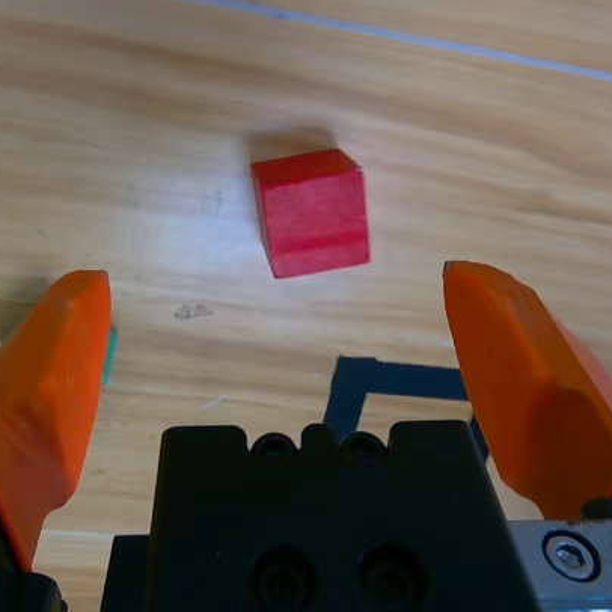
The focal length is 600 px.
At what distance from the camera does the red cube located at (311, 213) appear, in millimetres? About 233 millimetres.
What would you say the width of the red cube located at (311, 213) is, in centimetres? About 4.2 centimetres.
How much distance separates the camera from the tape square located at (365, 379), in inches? About 12.1 inches.
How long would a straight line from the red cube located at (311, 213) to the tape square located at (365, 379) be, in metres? About 0.117 metres.
